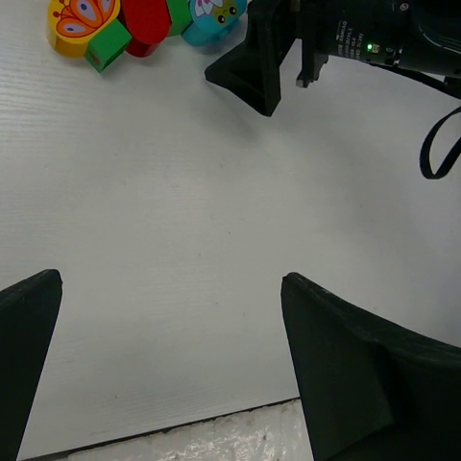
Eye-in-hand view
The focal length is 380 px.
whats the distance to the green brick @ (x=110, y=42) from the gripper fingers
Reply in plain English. The green brick @ (x=110, y=42) lies roughly 23.3 cm from the fingertips.
